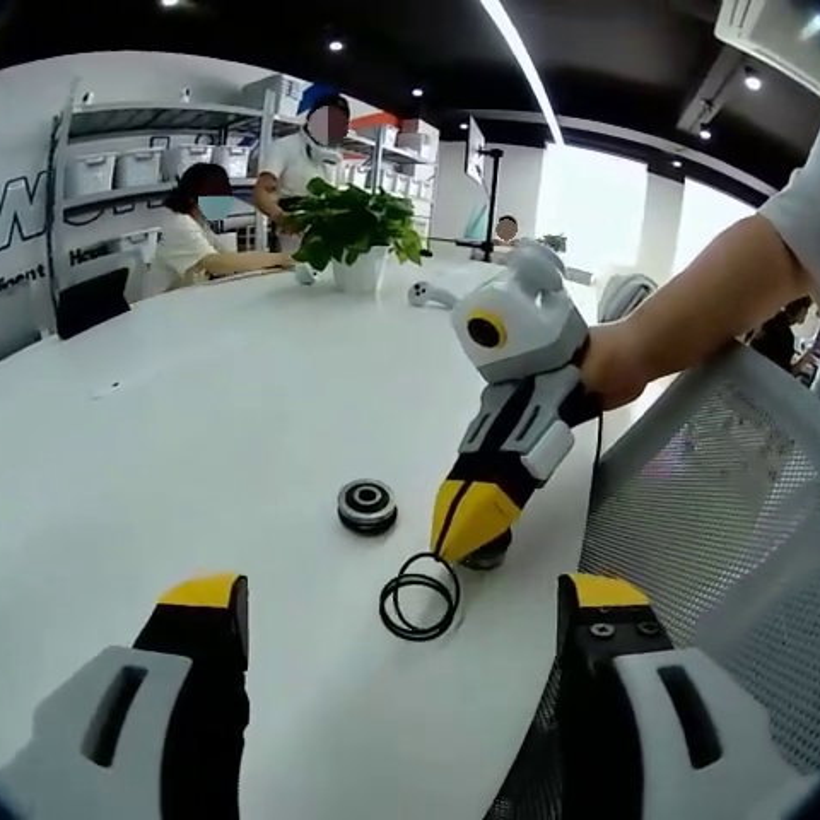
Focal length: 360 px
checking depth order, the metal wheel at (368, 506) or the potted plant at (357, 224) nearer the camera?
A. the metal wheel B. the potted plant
A. the metal wheel
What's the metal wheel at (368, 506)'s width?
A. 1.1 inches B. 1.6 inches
B. 1.6 inches
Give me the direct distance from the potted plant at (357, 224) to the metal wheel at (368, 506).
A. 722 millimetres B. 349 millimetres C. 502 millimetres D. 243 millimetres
A. 722 millimetres
